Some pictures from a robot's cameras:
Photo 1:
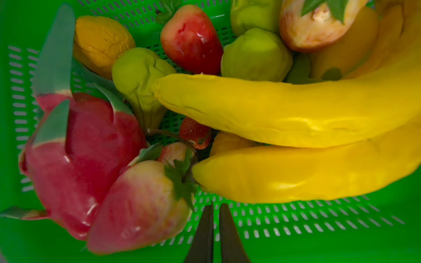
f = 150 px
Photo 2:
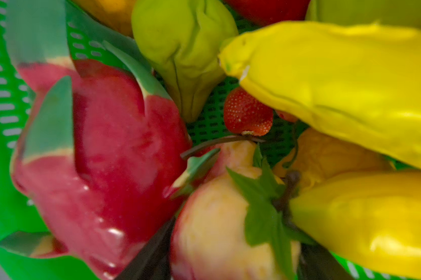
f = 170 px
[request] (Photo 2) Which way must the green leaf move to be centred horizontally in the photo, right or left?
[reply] left
